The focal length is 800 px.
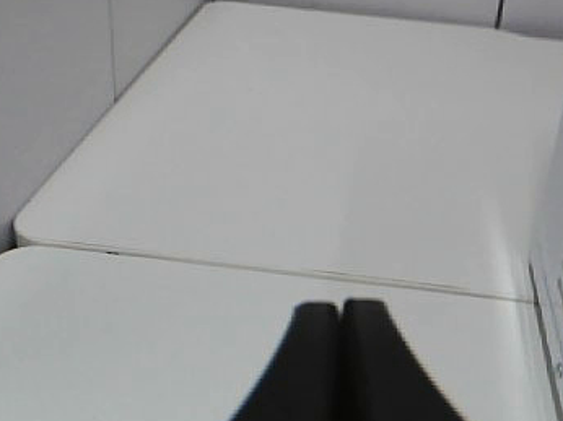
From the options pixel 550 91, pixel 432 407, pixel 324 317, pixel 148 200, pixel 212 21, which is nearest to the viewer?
pixel 432 407

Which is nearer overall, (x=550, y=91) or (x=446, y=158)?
(x=446, y=158)

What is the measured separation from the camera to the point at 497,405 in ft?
1.486

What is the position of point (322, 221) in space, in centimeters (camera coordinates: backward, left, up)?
(-61.1, -3.2, -0.9)

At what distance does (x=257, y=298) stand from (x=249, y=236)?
7.1cm

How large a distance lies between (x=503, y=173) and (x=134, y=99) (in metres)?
0.353

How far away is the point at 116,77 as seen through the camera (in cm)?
73.3

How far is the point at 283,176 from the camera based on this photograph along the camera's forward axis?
26.21 inches

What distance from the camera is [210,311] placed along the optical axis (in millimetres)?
521

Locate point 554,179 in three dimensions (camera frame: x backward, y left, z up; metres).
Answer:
(-0.500, -0.173, 0.019)

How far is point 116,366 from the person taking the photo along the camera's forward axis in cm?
47.8

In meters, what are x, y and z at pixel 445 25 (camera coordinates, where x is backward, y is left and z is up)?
(-0.982, -0.205, 0.232)

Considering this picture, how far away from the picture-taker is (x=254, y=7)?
3.330ft

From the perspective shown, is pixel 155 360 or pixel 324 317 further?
pixel 155 360

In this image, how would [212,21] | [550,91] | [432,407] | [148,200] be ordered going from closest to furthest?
[432,407] < [148,200] < [550,91] < [212,21]

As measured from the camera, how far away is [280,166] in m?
0.678

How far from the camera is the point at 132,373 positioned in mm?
473

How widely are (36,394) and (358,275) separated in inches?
8.49

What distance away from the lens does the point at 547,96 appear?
31.99 inches

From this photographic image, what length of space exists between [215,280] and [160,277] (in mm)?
37

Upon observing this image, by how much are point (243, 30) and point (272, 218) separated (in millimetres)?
398

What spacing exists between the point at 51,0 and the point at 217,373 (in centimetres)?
30.4

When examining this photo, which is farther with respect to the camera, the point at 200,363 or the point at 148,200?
the point at 148,200
